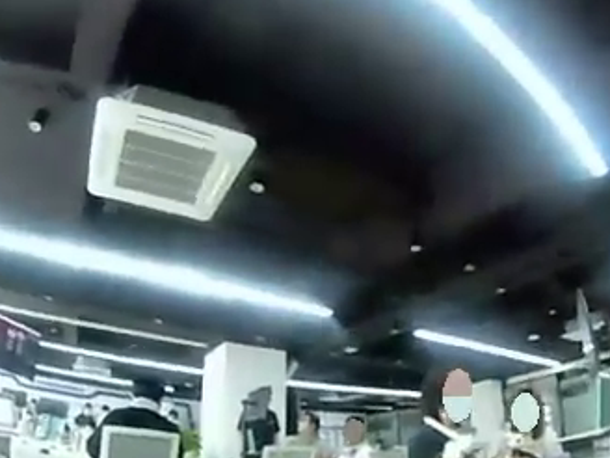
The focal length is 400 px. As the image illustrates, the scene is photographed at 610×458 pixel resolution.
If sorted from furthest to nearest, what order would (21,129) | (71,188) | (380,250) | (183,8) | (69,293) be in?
(69,293) > (380,250) > (71,188) > (21,129) > (183,8)

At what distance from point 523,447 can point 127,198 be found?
111.10 inches

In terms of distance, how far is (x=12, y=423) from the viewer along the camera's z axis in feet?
6.669

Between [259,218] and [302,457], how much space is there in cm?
189.2

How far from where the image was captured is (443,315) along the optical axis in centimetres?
457.1

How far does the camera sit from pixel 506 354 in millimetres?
4855

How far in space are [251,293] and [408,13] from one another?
3.182 m

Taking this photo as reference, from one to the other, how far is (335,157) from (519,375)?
14.633ft

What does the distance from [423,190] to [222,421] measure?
401.9 cm

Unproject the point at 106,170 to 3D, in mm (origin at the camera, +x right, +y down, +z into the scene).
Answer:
(-1301, -436, 2384)

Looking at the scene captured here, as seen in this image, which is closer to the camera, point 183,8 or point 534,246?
point 183,8

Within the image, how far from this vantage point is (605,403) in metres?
1.306

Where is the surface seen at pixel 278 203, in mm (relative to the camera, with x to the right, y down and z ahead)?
(-208, -195, 3051)

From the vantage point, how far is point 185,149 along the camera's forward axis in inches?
89.39

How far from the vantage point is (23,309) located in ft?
14.528

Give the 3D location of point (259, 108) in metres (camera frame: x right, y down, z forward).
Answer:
(-0.275, -0.735, 2.324)

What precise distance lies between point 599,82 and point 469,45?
2.997 ft

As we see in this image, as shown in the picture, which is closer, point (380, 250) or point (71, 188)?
point (71, 188)

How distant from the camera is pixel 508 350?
4830 mm

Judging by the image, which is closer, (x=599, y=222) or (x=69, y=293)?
(x=599, y=222)

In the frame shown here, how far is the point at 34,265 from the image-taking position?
12.677 feet

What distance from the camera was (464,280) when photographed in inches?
152.57

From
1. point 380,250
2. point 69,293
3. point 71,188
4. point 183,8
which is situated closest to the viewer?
point 183,8
